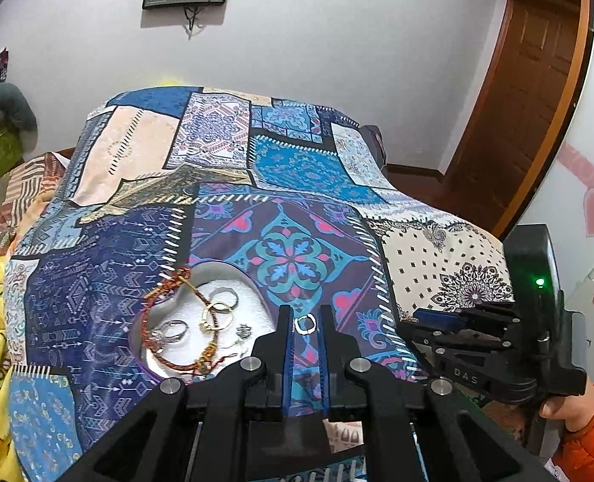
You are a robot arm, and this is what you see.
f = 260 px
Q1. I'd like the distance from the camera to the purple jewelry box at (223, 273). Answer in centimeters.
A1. 19.0 cm.

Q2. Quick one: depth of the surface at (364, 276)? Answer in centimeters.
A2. 25.4 cm.

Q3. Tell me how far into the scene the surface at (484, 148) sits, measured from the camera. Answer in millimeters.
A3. 1538 mm.

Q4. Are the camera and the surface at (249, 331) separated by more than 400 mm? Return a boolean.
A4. False

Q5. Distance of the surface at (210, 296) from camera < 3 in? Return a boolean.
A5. False

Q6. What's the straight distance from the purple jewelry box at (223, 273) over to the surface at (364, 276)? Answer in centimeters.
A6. 13.8 cm.

